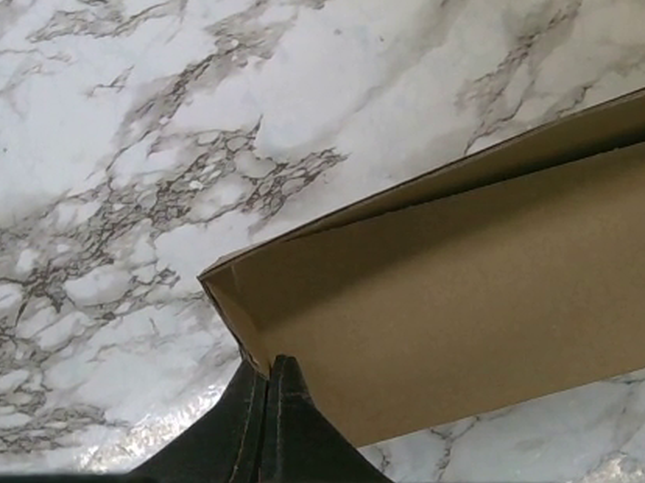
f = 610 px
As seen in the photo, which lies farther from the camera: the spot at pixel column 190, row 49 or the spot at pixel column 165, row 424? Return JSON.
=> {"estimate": "spot at pixel column 190, row 49"}
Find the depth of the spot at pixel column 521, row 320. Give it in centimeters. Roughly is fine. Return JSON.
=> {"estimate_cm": 17}
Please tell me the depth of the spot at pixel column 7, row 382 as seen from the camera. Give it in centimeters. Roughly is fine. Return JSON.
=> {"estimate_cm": 34}
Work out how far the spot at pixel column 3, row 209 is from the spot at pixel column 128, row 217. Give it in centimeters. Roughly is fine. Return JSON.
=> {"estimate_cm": 8}
